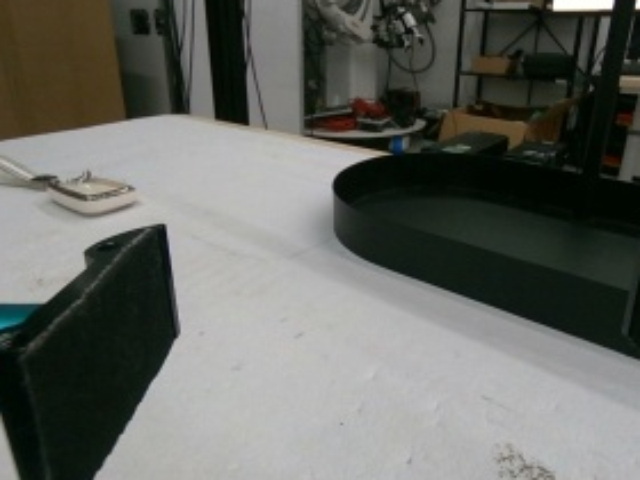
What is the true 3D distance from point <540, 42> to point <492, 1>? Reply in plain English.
It comes to 38.8 cm.
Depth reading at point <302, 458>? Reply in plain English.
Looks like 16.4 cm.
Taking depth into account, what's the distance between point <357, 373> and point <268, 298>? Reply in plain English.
About 7.4 cm apart.
